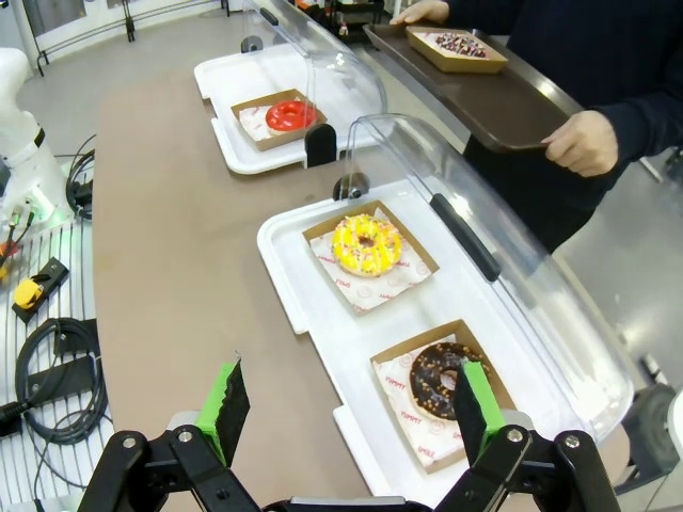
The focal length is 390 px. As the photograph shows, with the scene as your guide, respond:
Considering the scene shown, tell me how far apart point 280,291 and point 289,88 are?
0.50 m

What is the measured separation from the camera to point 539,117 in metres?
0.50

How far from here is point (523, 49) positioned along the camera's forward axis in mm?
565

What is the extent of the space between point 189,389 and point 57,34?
14.224ft

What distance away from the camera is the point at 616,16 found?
1.243 ft

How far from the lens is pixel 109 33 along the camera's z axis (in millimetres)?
2988

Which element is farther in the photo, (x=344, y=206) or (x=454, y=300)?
(x=344, y=206)

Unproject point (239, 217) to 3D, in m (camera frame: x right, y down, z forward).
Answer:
(-0.154, -0.071, 0.566)

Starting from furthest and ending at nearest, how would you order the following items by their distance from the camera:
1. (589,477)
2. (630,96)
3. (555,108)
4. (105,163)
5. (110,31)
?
1. (110,31)
2. (105,163)
3. (555,108)
4. (630,96)
5. (589,477)

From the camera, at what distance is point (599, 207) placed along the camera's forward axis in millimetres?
1970

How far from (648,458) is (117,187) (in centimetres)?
134.4

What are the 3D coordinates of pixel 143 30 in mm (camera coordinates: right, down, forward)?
(-2022, -2387, 3066)

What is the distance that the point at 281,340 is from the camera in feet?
1.50

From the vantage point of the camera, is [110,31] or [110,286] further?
[110,31]

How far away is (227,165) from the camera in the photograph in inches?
24.79

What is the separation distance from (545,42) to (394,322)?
52.3 centimetres

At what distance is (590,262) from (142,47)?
383.7 centimetres

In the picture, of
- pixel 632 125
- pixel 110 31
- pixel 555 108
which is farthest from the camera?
pixel 110 31

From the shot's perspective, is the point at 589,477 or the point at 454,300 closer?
the point at 589,477

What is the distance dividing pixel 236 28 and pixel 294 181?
3240 mm

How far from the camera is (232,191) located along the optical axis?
596 millimetres

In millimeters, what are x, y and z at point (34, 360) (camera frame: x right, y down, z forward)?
(-564, 176, 535)

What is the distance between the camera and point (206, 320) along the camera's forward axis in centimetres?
46.8
